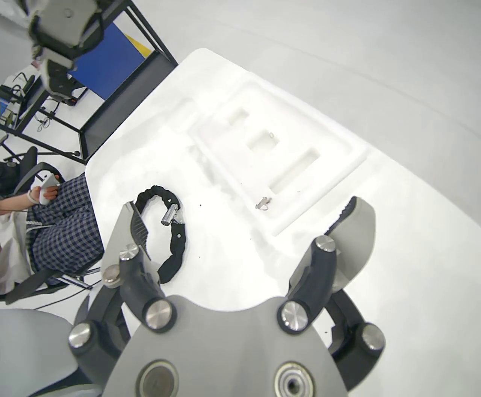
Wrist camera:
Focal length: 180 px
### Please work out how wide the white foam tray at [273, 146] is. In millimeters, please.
Probably around 205 millimeters.

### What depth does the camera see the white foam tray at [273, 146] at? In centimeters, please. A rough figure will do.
Its depth is about 33 centimeters.

